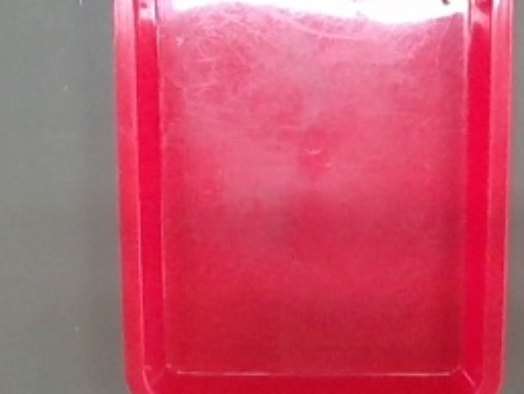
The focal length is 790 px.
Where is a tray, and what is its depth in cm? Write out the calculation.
Pixel: (315, 178)
Edges: (119, 180), (508, 180)
Size in pixels = 508 - 119 = 389 px
Physical size ~ 26.5 cm
Distance = focal length * physical size / size in pixels = 790 * 26.5 / 389 = 53.8 cm
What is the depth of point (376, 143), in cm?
56.0
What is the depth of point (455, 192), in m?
0.564
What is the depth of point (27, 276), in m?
0.577
